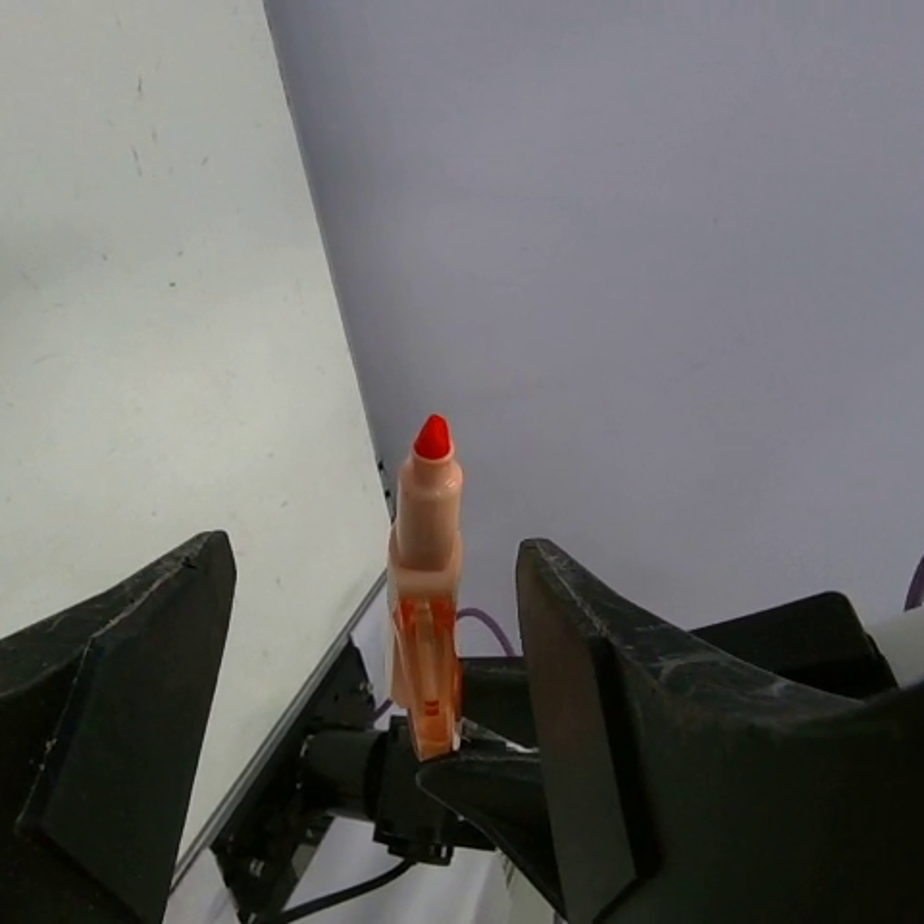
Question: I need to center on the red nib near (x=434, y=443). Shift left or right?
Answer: Right.

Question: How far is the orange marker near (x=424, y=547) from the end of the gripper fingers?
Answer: Approx. 2.2 cm.

